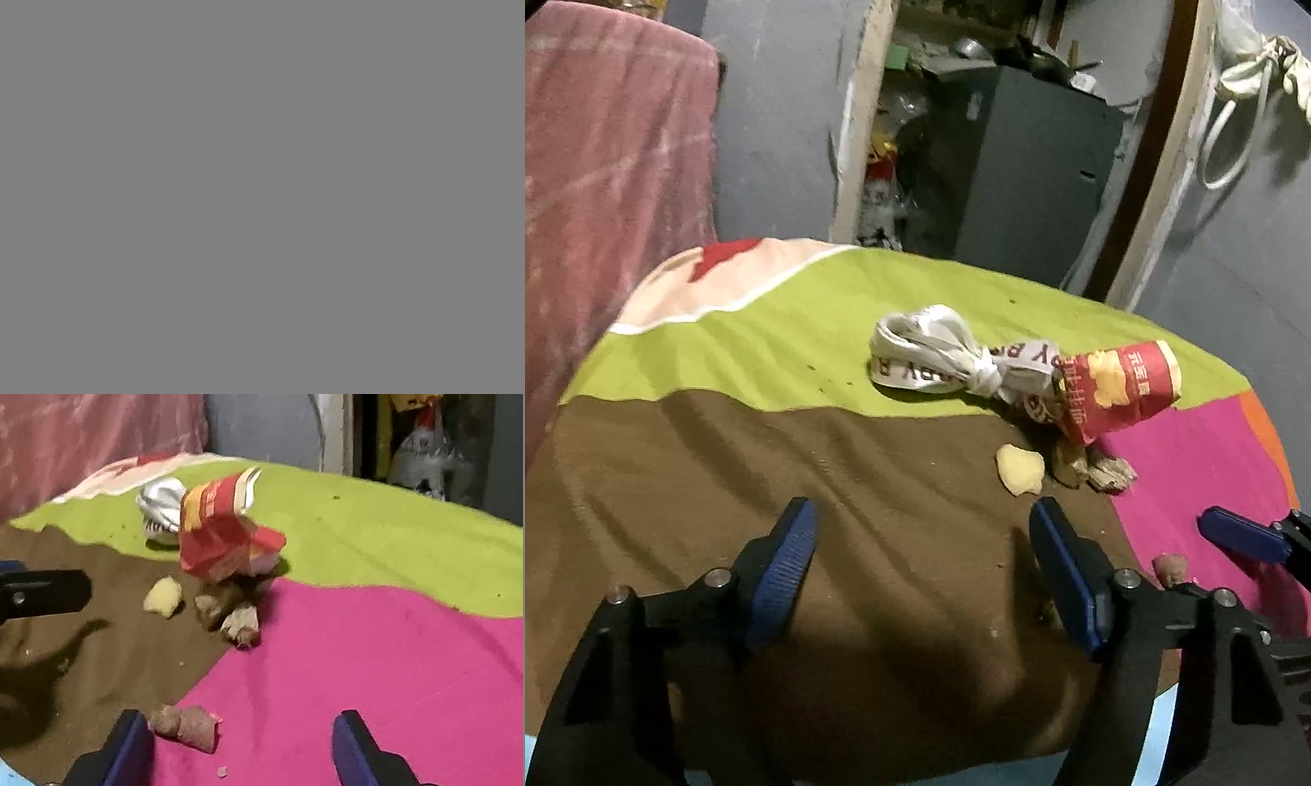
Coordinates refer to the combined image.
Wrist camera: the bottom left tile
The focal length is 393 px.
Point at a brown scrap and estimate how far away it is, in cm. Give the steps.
Position in the image: (185, 727)
Edges: (154, 713), (218, 735)
Span in the image = √((218 − 154)² + (735 − 713)²) = 68 px
True span ≈ 2.3 cm
Depth = focal length × true span / span in the image = 393 × 2.3 / 68 = 13.3 cm
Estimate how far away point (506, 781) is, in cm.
9.4
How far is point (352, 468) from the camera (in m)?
0.713
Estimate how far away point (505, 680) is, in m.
0.122
